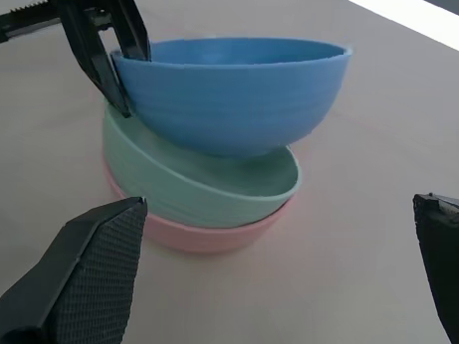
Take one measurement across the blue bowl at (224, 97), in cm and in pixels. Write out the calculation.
Real size ≈ 11.5 cm
Opposite edges: (129, 97), (335, 97)
Apparent size = 335 - 129 = 206 px
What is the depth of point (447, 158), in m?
0.43
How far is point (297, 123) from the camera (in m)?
0.21
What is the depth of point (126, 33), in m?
0.23
